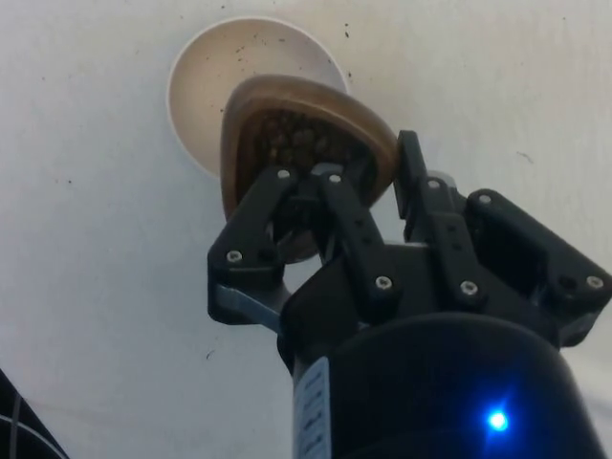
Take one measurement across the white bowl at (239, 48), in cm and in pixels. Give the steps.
True size ≈ 10.9 cm
Edge pixels: (173, 127), (312, 36)
Size in pixels = sqrt((312 - 173)^2 + (127 - 36)^2) = 166 px
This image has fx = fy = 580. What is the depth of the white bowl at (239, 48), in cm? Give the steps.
Depth = focal length * true size / size in pixels = 580 * 10.9 / 166 = 38.1 cm
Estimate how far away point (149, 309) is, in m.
0.562
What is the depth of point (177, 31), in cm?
40.1
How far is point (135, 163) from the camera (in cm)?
46.6
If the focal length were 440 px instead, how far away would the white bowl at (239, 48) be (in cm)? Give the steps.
Depth = focal length * true size / size in pixels = 440 * 10.9 / 166 = 28.9 cm
